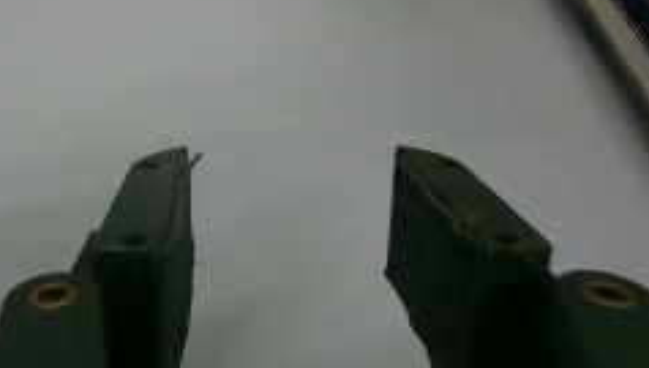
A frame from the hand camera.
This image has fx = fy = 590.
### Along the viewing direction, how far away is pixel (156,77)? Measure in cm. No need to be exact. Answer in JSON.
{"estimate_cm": 17}

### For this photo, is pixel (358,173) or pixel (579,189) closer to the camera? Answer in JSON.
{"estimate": "pixel (358,173)"}

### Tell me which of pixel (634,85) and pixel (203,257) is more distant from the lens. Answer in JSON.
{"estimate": "pixel (634,85)"}

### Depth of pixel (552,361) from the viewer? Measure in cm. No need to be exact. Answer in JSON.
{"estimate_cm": 7}

